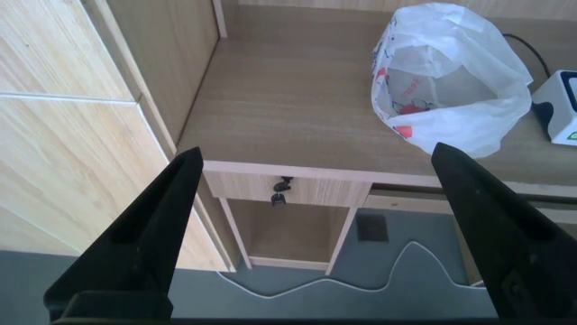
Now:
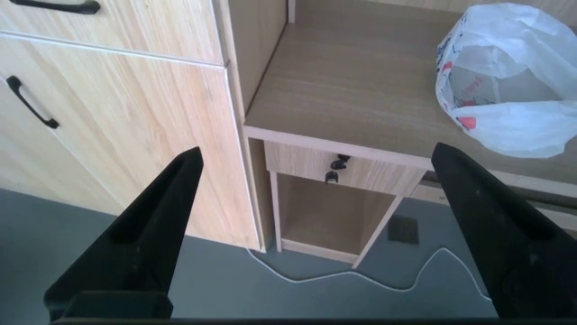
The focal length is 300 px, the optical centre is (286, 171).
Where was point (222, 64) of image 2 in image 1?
[132, 100]
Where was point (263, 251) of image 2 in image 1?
[233, 270]
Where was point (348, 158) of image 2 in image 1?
[291, 179]
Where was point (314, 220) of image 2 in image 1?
[280, 233]
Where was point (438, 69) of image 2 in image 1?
[373, 76]
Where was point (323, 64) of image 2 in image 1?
[258, 80]
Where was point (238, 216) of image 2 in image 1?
[196, 243]
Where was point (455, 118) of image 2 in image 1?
[393, 127]
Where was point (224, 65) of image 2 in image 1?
[135, 100]
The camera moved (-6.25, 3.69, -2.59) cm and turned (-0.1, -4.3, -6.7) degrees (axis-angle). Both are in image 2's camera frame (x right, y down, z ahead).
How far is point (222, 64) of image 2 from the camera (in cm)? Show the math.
In image 1: (132, 100)
Lens distortion: small
Without the rotation = (132, 100) rotated by (0.1, 4.3, 6.7) degrees = (168, 86)
Disparity in x = 168 − 222 = -54 px
Pixels from centre = 168 − 286 = -118 px
Depth = (focal length × move right − pixels from centre × move ahead) / disparity = (300 × (-6.25) − (-118) × (-2.59)) / (-54) = (-1875 − 305.62) / (-54) = -2180.62 / (-54) = 40.4 cm
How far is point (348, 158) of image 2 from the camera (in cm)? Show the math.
In image 1: (291, 179)
Lens distortion: small
Without the rotation = (291, 179) rotated by (0.1, 4.3, 6.7) degrees = (313, 180)
Disparity in x = 313 − 348 = -35 px
Pixels from centre = 313 − 286 = 27 px
Depth = (focal length × move right − pixels from centre × move ahead) / disparity = (300 × (-6.25) − 27 × (-2.59)) / (-35) = (-1875 − (-69.93)) / (-35) = -1805.07 / (-35) = 51.6 cm
